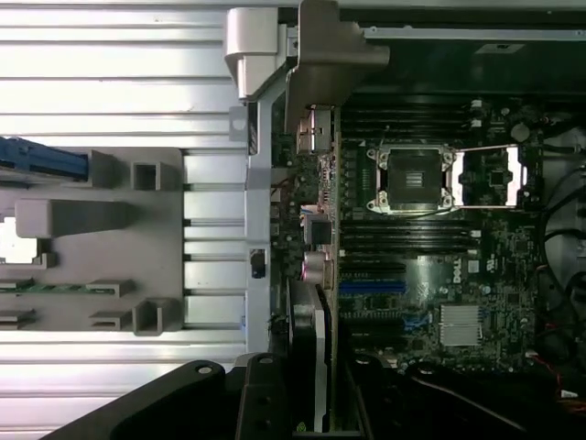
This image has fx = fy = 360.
The distance between the lens and point x=76, y=207 is two hundred ninety-seven millimetres.
Point x=132, y=230 appears at a camera distance of four hundred one millimetres.
The camera sees point x=350, y=248 at a depth of three hundred eighty-six millimetres.
Looking at point x=255, y=130 and point x=568, y=285, what sits nearer the lens is point x=255, y=130.
Going straight from point x=132, y=230 to point x=255, y=130 covers two hundred twenty-five millimetres.
Between point x=157, y=37 and point x=266, y=168, the greater distance from the camera belongs to point x=157, y=37.
